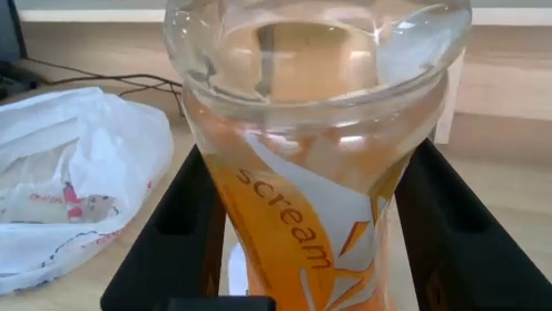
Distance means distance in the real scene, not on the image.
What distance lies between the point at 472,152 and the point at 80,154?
0.470 meters

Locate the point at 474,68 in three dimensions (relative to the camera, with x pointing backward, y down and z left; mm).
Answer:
(-503, -123, -281)

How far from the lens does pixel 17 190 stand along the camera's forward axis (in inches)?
18.17

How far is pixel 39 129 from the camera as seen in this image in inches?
19.78

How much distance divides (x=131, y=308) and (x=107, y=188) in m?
0.324

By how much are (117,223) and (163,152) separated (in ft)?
0.331

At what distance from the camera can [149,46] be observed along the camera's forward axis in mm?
684

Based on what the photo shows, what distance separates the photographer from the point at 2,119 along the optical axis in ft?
1.561

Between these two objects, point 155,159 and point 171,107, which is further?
point 171,107

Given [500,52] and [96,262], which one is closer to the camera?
[96,262]

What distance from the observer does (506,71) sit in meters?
0.490

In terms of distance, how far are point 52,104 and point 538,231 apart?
0.582 meters

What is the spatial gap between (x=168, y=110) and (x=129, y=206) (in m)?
0.332

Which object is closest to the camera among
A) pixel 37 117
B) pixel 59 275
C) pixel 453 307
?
pixel 453 307

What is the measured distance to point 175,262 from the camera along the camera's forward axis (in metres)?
0.076

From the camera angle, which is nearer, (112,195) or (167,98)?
(112,195)

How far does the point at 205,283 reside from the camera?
0.078 metres

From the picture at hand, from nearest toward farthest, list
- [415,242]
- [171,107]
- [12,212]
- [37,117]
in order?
[415,242], [12,212], [37,117], [171,107]

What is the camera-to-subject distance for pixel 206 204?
0.092 metres

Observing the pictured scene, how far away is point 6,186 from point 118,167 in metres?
0.226

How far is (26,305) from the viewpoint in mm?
324

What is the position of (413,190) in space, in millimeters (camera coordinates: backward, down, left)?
(-98, 9, -37)

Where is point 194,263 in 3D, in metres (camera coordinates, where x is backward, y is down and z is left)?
(-0.076, 0.022, 0.016)
